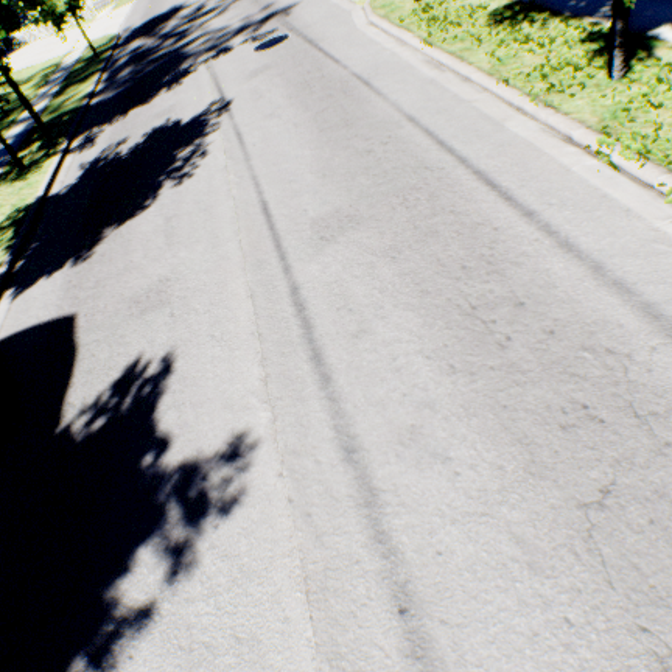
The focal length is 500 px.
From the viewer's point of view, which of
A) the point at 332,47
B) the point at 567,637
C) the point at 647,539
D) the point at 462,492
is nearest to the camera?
the point at 567,637

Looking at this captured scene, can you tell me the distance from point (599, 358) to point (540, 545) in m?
1.59

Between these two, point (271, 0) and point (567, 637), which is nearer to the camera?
point (567, 637)

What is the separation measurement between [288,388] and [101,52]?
24417mm

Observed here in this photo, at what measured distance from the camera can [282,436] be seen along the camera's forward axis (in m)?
4.55

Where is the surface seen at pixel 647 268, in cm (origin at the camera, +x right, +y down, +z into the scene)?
(274, -63, 470)

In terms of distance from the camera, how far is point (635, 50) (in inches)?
278

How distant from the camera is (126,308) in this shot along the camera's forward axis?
6.60 meters

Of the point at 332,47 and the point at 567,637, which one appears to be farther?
the point at 332,47

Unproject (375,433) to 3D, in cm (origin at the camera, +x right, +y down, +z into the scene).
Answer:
(31, 79, 432)

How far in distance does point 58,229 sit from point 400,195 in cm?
687

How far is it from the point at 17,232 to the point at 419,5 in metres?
10.3

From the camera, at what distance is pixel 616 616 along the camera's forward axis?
3.16 metres

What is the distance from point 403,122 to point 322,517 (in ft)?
20.9

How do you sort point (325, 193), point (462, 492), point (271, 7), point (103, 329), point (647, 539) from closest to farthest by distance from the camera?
point (647, 539) < point (462, 492) < point (103, 329) < point (325, 193) < point (271, 7)

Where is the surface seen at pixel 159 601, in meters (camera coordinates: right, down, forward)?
(-1.35, 1.99, 3.87)

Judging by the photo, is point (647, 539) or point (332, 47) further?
point (332, 47)

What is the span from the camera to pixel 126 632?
378 centimetres

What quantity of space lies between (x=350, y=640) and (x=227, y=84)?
12539 millimetres

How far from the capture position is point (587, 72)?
6.99 meters

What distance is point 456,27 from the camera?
9620mm

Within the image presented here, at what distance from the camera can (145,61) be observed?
17467 mm

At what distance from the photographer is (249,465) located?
14.6 ft
